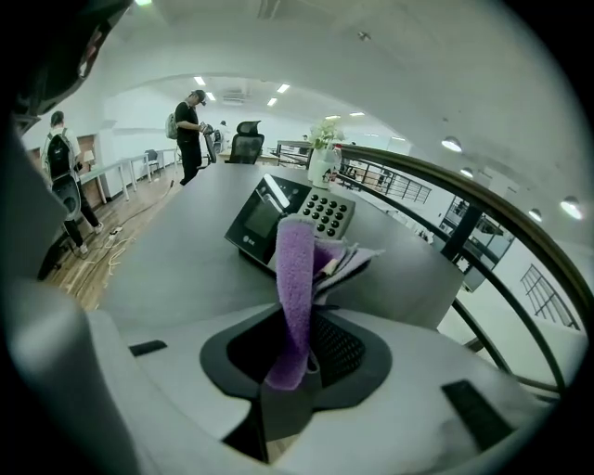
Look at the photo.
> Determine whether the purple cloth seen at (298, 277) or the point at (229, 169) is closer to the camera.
the purple cloth seen at (298, 277)
